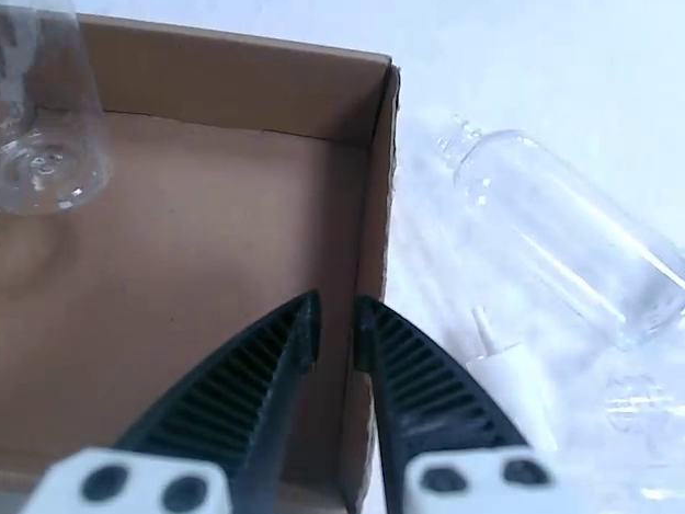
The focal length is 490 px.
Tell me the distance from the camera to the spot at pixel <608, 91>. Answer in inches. 10.2 inches.
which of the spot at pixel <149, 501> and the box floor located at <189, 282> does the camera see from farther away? The box floor located at <189, 282>.
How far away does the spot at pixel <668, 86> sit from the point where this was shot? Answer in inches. 10.3 inches.
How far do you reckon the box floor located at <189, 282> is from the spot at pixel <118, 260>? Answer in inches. 1.2 inches.
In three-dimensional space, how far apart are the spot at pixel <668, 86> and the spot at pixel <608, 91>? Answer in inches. 1.4 inches.
